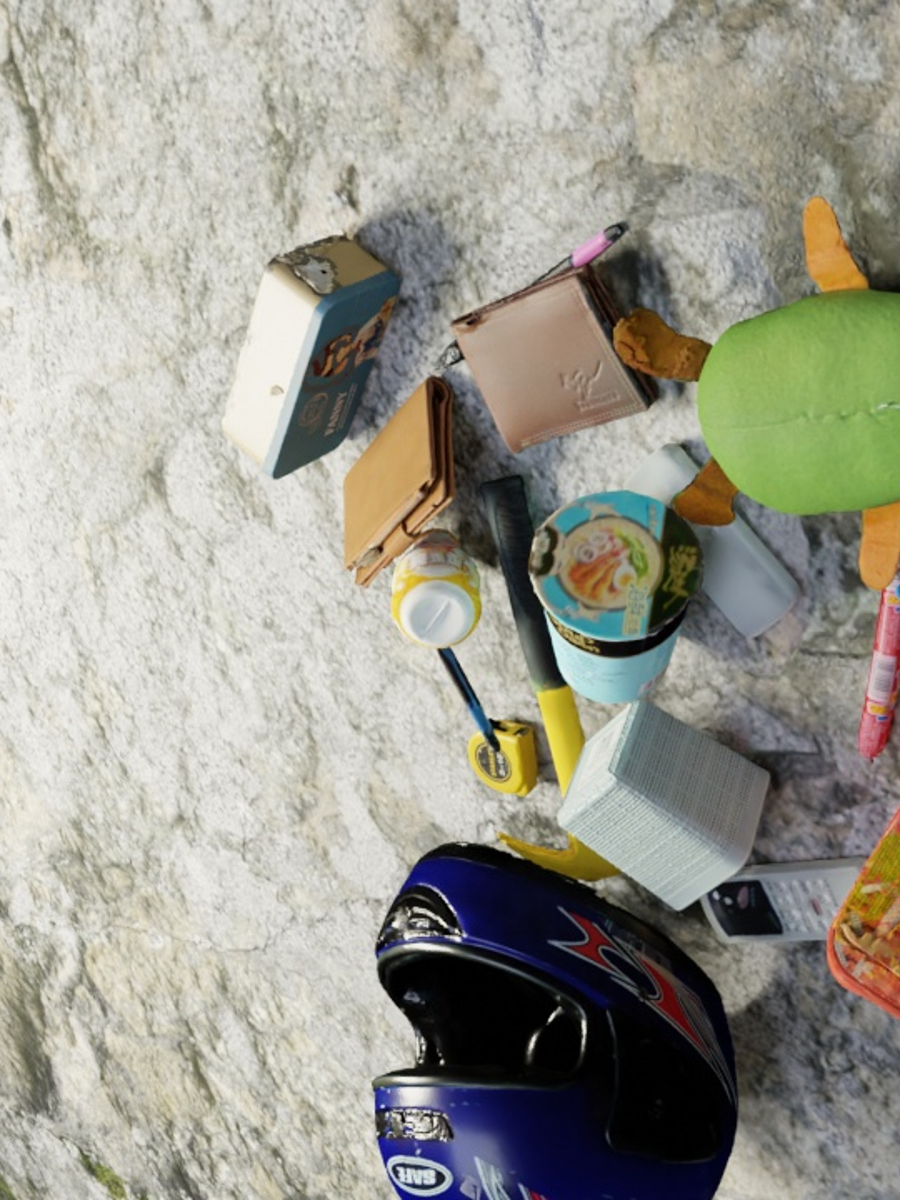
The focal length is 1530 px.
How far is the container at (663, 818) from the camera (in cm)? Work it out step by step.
Opposite edges: (581, 751), (749, 857)
True span: about 13.6 cm
Span in pixels = sqrt((749 - 581)^2 + (857 - 751)^2) = 199 px
Depth = focal length * true span / span in pixels = 1530 * 13.6 / 199 = 104.6 cm
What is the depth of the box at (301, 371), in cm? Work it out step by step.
Opposite edges: (352, 239), (266, 476)
True span: about 18.0 cm
Span in pixels = sqrt((352 - 266)^2 + (476 - 239)^2) = 252 px
Depth = focal length * true span / span in pixels = 1530 * 18.0 / 252 = 109.3 cm
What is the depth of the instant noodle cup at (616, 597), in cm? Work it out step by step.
Opposite edges: (616, 490), (616, 704)
True span: about 14.0 cm
Span in pixels = 704 - 490 = 214 px
Depth = focal length * true span / span in pixels = 1530 * 14.0 / 214 = 100.1 cm
